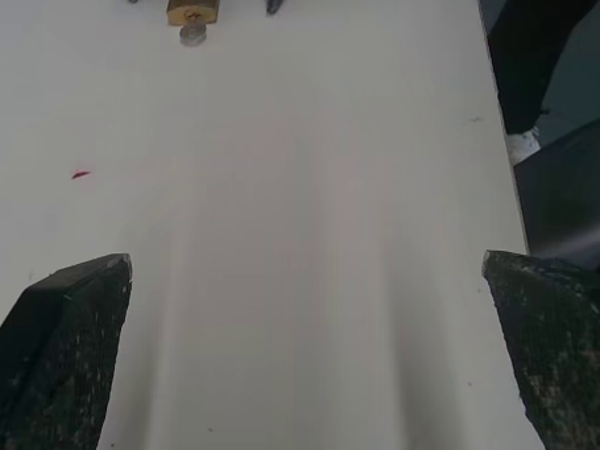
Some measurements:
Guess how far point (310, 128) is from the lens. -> approx. 8 in
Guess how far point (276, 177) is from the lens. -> approx. 8 in
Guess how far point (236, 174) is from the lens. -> approx. 8 in
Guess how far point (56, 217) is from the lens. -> approx. 7 in
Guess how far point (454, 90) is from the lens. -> approx. 9 in
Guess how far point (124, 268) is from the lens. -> approx. 4 in
